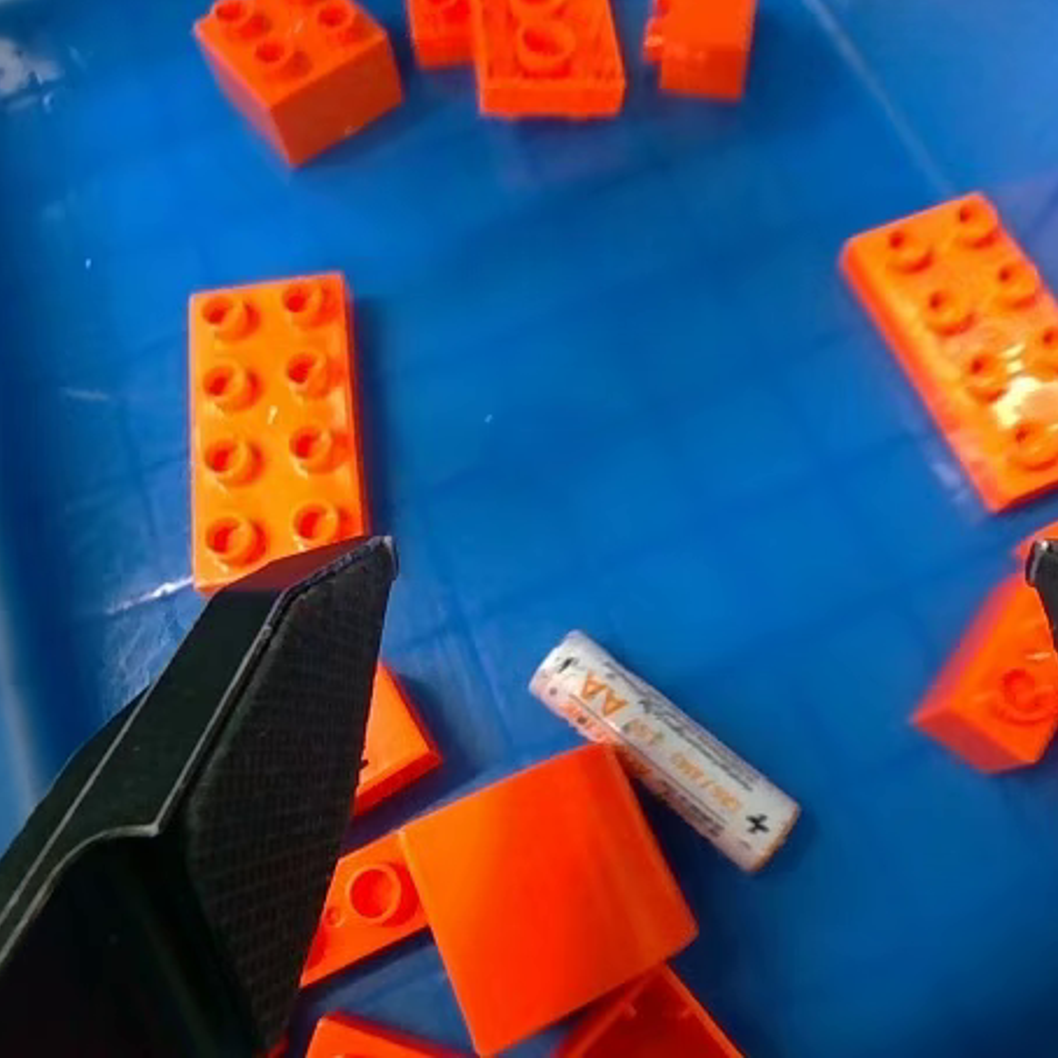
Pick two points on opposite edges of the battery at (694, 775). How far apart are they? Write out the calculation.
Actual span ~ 4.6 cm
Opposite edges: (549, 656), (780, 845)
Span in the image = sqrt((780 - 549)**2 + (845 - 656)**2) = 298 px
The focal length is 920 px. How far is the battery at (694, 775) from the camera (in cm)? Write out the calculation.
Depth = focal length * actual span / span in the image = 920 * 4.6 / 298 = 14.2 cm
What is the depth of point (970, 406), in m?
0.17
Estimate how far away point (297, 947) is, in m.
0.07
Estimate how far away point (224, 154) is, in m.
0.20
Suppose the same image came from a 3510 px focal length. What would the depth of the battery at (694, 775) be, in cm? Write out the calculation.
Depth = focal length * actual span / span in the image = 3510 * 4.6 / 298 = 54.2 cm
